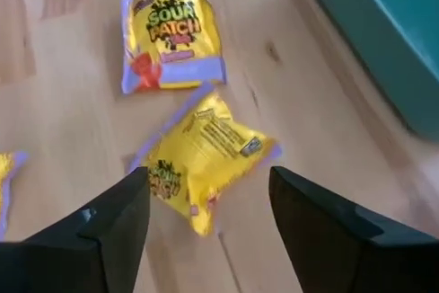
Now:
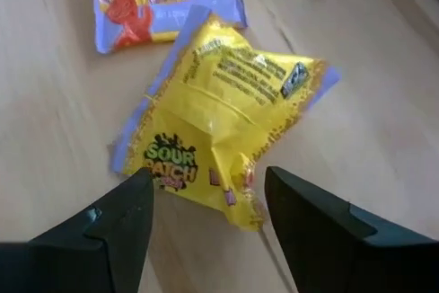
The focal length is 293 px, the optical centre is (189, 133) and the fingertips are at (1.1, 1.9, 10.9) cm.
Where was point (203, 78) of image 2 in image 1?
[193, 133]
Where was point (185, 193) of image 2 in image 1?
[169, 201]
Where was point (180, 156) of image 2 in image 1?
[171, 177]
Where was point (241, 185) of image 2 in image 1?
[204, 204]
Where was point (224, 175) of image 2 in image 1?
[192, 196]
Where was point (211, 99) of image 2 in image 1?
[194, 147]
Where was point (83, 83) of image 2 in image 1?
[111, 113]
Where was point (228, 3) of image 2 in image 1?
[215, 66]
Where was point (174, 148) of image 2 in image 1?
[168, 171]
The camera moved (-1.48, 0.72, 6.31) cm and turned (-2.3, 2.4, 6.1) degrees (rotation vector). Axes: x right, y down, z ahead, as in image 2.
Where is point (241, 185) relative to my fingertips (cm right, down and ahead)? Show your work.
Match in image 1: (204, 204)
Lens distortion: small
With the camera's turn undone = (204, 204) rotated by (2.3, -2.4, -6.1) degrees = (198, 190)
Shift in x = 198 - 241 = -43 px
Pixels from centre = 198 - 189 = 9 px
Depth = (focal length * move right - pixels from centre * move ahead) / shift = (293 * (-1.48) - 9 * 6.31) / (-43) = (-433.64 - 56.79) / (-43) = -490.43 / (-43) = 11.4 cm
Right of the camera = (x - centre x) * depth / focal length = (241 - 189) * 11.4 / 293 = 2.0 cm
Down from the camera = (y - centre y) * depth / focal length = (185 - 133) * 11.4 / 293 = 2.0 cm
Offset = (right, down, depth) - fingertips = (2.0, 2.0, 11.4) - (1.1, 1.9, 10.9) = (0.9, 0.1, 0.5) cm
If I closed now, would that point be between the fingertips? yes
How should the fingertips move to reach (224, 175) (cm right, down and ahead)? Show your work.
Match in image 1: (192, 196)
Lens distortion: small
With the camera's turn undone = (192, 196) rotated by (2.3, -2.4, -6.1) degrees = (186, 184)
Shift in x = 186 - 224 = -38 px
Pixels from centre = 186 - 189 = -3 px
Depth = (focal length * move right - pixels from centre * move ahead) / shift = (293 * (-1.48) - (-3) * 6.31) / (-38) = (-433.64 - (-18.93)) / (-38) = -414.71 / (-38) = 10.9 cm
Right of the camera = (x - centre x) * depth / focal length = (224 - 189) * 10.9 / 293 = 1.3 cm
Down from the camera = (y - centre y) * depth / focal length = (175 - 133) * 10.9 / 293 = 1.6 cm
Offset = (right, down, depth) - fingertips = (1.3, 1.6, 10.9) - (1.1, 1.9, 10.9) = (0.2, -0.3, 0.0) cm
If I closed now, would that point be between the fingertips? yes
